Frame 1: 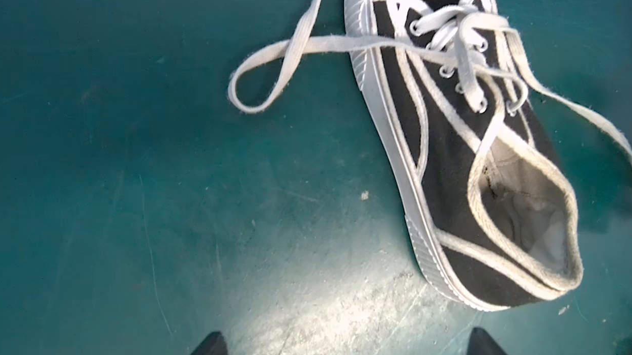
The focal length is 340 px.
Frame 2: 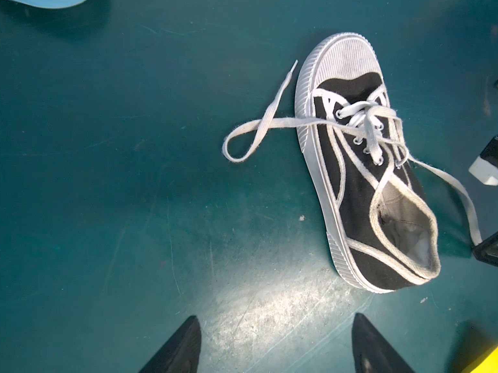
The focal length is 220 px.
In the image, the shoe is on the right.
